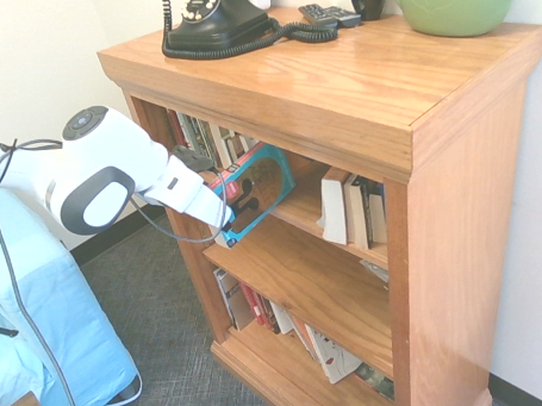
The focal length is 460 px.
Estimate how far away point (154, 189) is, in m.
0.708
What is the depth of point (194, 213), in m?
0.710
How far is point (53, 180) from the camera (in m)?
0.646
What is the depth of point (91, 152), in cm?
62.2
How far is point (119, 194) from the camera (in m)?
0.648
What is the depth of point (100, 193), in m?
0.627
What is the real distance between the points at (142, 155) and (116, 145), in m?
0.043
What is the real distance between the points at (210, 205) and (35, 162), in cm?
26.2
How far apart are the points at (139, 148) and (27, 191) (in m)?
0.186
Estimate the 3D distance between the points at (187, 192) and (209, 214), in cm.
5.3
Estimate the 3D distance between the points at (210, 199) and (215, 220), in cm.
3.8
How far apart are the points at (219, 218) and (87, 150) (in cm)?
22.3
